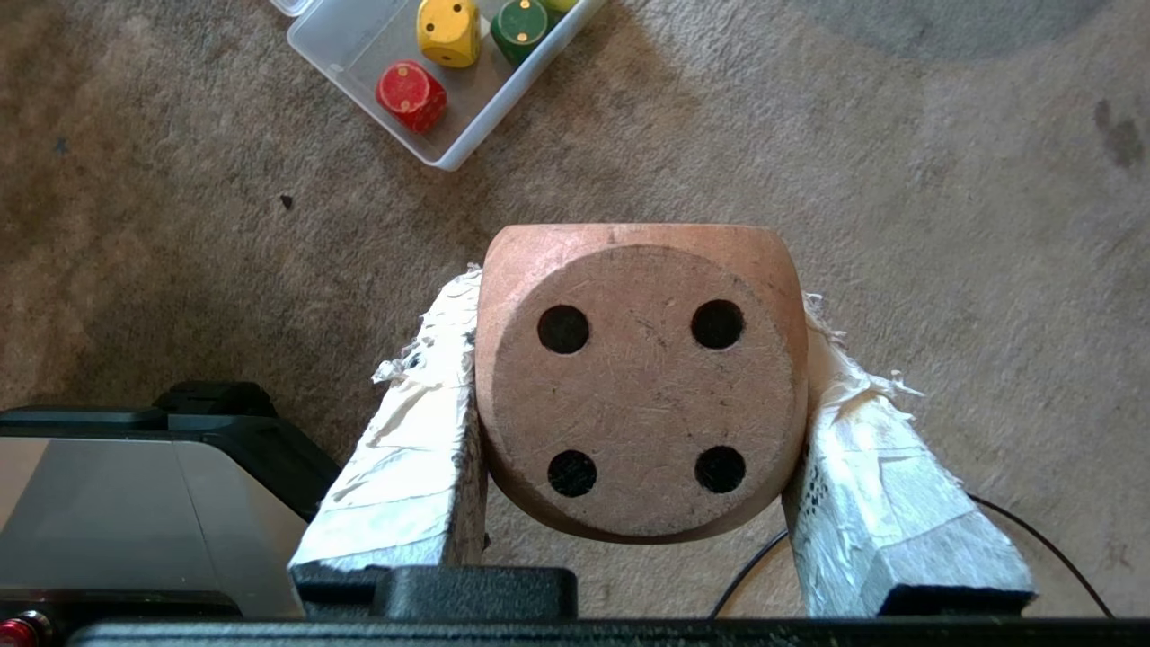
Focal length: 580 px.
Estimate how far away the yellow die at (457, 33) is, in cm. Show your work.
Real size ≈ 5.5 cm
Edge pixels: (417, 33), (479, 33)
Size in pixels = 479 - 417 = 62 px
Distance = focal length · real size / size in pixels = 580 · 5.5 / 62 = 51.5 cm
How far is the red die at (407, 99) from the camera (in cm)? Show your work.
Real size ≈ 4.8 cm
Edge pixels: (394, 115), (429, 74)
Size in pixels = √((429 - 394)² + (115 - 74)²) = 54 px
Distance = focal length · real size / size in pixels = 580 · 4.8 / 54 = 51.6 cm
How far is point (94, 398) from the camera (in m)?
0.577
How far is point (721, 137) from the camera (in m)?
0.571
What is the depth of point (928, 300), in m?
0.581
